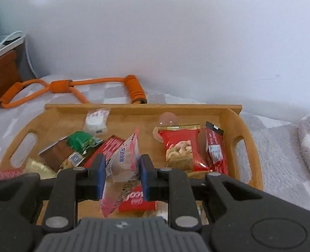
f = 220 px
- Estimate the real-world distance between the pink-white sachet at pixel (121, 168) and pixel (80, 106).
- Around 11.7 inches, point to point.
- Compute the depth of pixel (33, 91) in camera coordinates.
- The depth is 21.0 inches.
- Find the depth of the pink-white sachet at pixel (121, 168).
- 5.3 inches or so.
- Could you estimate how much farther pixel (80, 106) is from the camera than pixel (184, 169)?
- Approximately 5.0 inches.
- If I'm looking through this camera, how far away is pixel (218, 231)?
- Somewhere near 2.2 inches.
